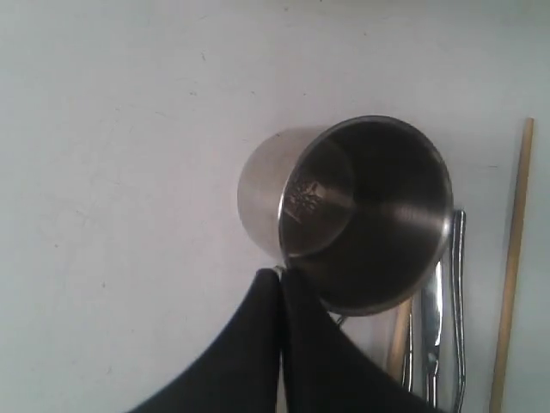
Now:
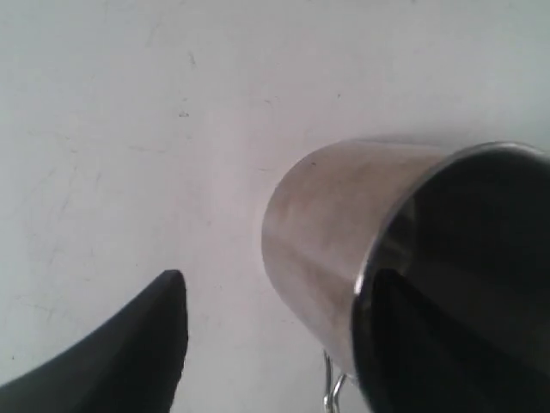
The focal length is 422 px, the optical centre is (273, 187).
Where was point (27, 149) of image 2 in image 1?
[85, 104]
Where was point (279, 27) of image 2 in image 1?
[264, 42]
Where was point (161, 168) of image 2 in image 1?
[172, 129]
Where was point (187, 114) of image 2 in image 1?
[194, 94]
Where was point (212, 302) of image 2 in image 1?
[198, 230]
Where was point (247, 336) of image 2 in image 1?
[222, 259]
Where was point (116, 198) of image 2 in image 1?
[139, 145]
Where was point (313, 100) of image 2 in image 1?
[284, 95]
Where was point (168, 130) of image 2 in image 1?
[180, 103]
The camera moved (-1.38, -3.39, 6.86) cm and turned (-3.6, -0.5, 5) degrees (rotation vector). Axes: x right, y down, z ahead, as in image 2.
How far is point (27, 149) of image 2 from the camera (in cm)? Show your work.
Same point in image 1: (85, 104)
Lens distortion: small
With the camera's turn undone = (85, 104) rotated by (3.6, 0.5, -5) degrees = (79, 93)
Shift in y = 93 - 149 = -56 px
Pixels from centre = 93 - 187 = -94 px
Depth = (focal length * move down - pixels from centre * move ahead) / shift = (422 * (-3.39) - (-94) * 6.86) / (-56) = (-1430.58 - (-644.84)) / (-56) = -785.74 / (-56) = 14.0 cm
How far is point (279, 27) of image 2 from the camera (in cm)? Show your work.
Same point in image 1: (264, 42)
Lens distortion: small
With the camera's turn undone = (264, 42) rotated by (3.6, 0.5, -5) degrees = (253, 13)
Shift in x = 253 - 279 = -26 px
Pixels from centre = 253 - 273 = -20 px
Depth = (focal length * move right - pixels from centre * move ahead) / shift = (422 * (-1.38) - (-20) * 6.86) / (-26) = (-582.36 - (-137.2)) / (-26) = -445.16 / (-26) = 17.1 cm
